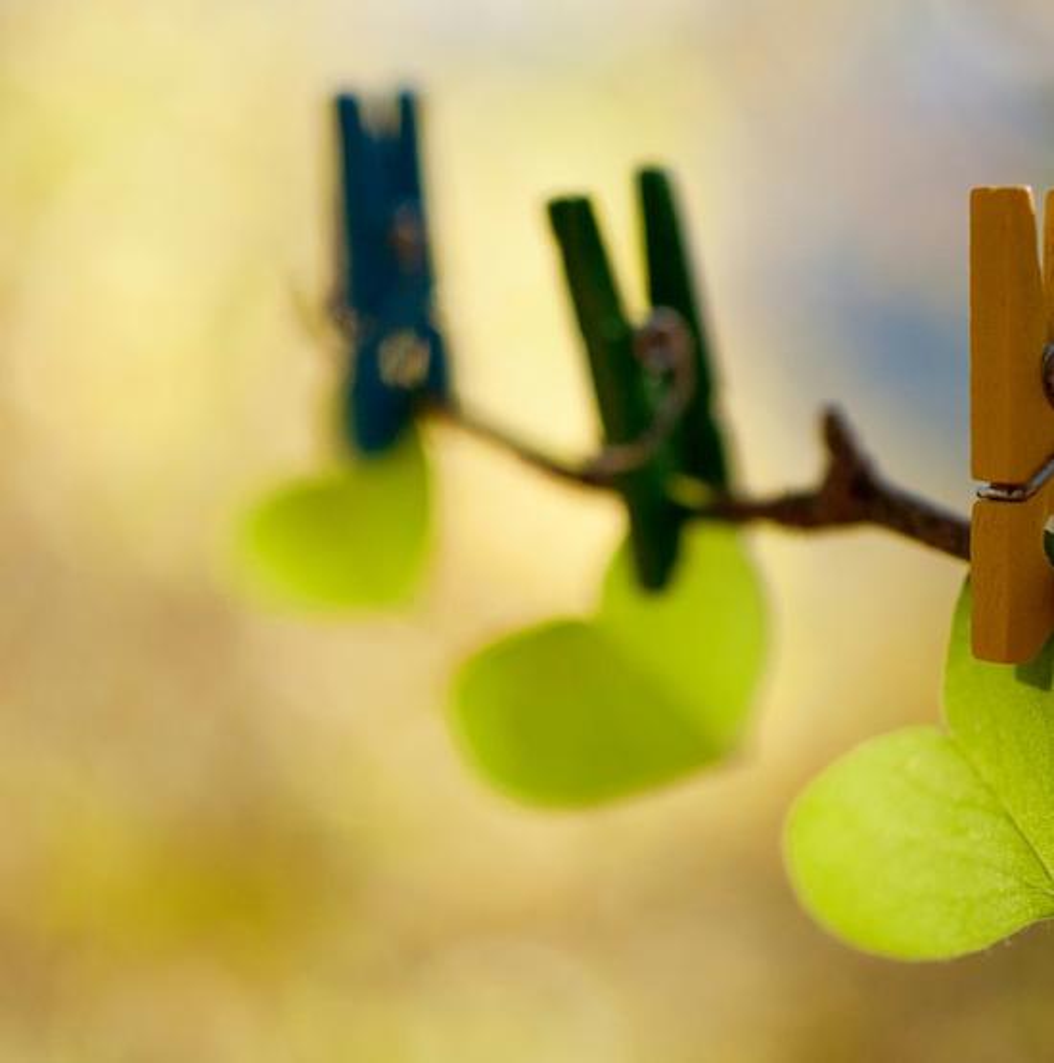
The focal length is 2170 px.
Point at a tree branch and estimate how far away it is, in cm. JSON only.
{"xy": [786, 510], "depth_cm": 16.4}
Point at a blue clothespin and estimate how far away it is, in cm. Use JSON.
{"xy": [386, 276], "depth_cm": 22.3}
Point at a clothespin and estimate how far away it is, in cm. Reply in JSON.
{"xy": [629, 368], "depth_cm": 17.6}
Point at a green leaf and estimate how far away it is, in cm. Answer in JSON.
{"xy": [621, 684], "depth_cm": 18.2}
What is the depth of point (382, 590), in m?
0.228
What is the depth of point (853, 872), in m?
0.145
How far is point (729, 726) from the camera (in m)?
0.180
